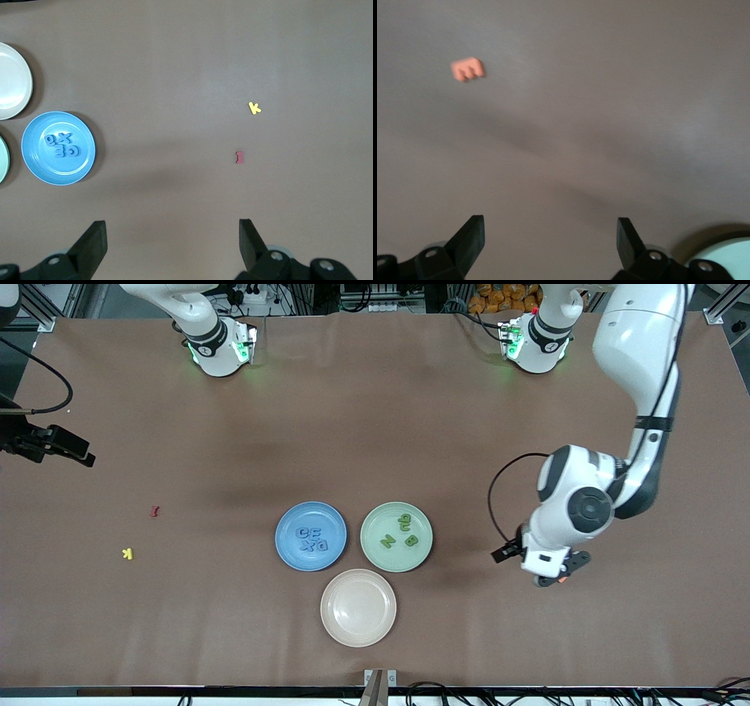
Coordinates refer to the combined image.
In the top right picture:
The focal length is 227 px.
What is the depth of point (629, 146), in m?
0.279
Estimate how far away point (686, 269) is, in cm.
10.1
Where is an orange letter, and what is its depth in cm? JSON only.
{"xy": [468, 69], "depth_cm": 26.3}
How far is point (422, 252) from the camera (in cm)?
10.5
